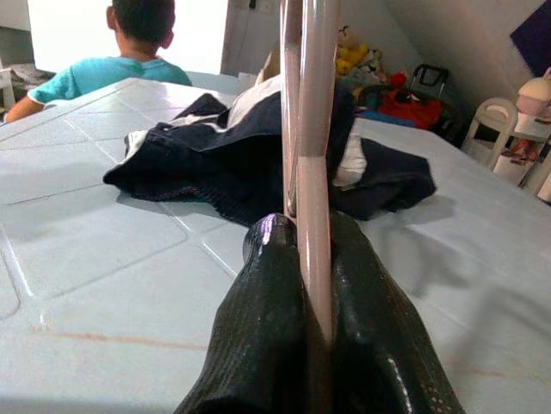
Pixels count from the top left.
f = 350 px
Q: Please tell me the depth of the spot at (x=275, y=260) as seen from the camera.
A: Relative to the camera, the spot at (x=275, y=260) sits at a depth of 67 mm.
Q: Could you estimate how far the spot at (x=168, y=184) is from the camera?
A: The spot at (x=168, y=184) lies at roughly 283 mm from the camera.
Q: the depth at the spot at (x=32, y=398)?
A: The camera depth at the spot at (x=32, y=398) is 132 mm.
